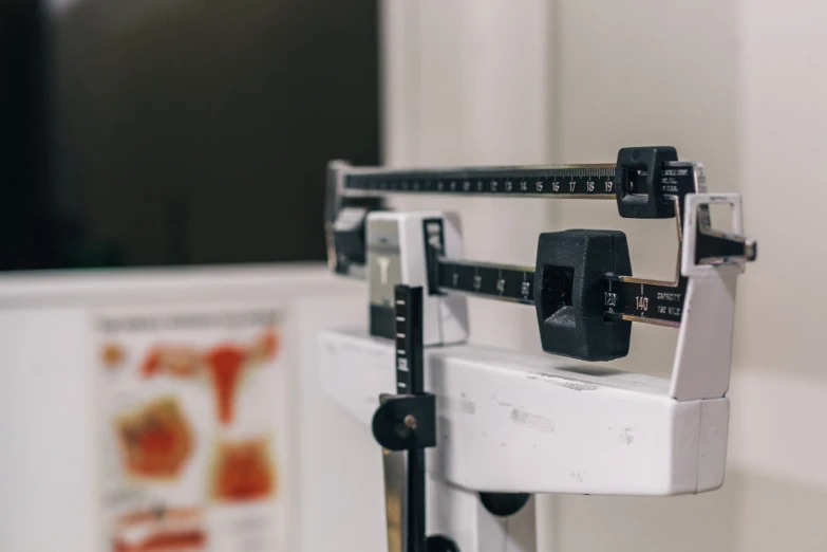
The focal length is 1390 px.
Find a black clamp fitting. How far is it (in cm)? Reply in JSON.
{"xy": [643, 182], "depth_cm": 94.2}
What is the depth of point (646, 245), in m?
1.289
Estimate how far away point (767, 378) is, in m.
1.205
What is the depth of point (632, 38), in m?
1.306
